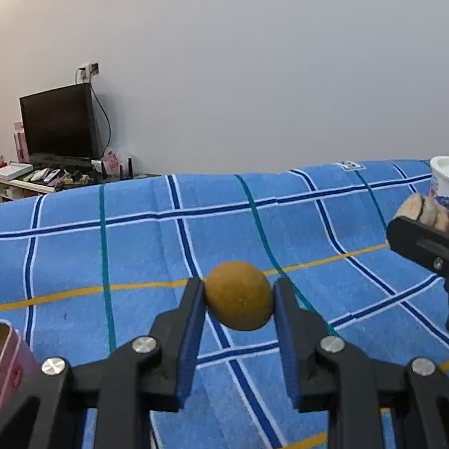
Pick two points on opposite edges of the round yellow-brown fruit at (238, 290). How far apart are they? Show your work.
Actual size ≈ 2.8 cm
Opposite edges: (235, 261), (243, 331)
Size in the image = √((243 - 235)² + (331 - 261)²) = 70 px
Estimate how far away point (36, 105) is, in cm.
155.2
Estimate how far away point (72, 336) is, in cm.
19.2
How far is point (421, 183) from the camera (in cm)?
37.5
